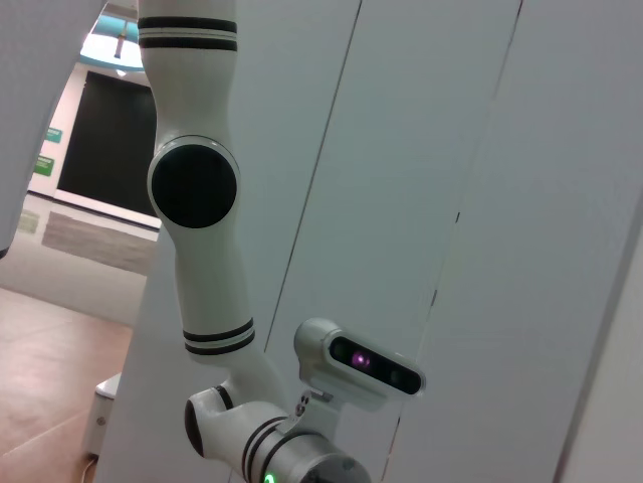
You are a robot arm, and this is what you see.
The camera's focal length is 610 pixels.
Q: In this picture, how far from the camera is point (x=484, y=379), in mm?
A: 1435
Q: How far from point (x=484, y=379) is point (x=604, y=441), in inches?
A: 11.4
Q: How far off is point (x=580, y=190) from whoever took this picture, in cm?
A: 136.6
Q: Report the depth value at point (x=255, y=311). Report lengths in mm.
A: 1570
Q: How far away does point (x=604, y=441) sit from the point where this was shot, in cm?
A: 122.0
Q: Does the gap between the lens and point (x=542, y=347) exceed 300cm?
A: no
